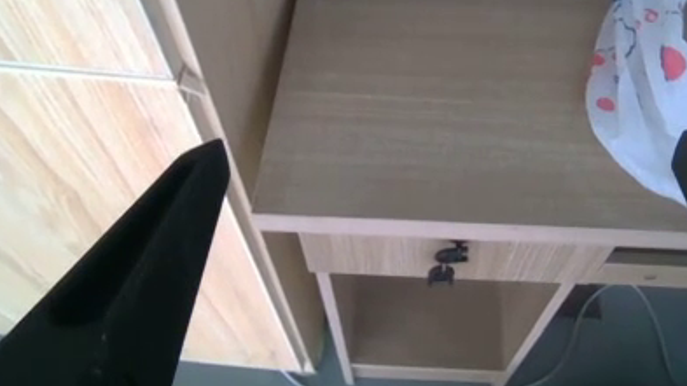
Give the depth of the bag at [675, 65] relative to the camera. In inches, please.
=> 17.1
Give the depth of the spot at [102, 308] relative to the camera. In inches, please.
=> 3.7
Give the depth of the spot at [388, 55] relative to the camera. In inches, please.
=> 22.1
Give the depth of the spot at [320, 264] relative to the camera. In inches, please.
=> 22.7
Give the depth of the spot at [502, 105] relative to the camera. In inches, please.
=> 20.4
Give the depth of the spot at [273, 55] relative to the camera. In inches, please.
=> 22.9
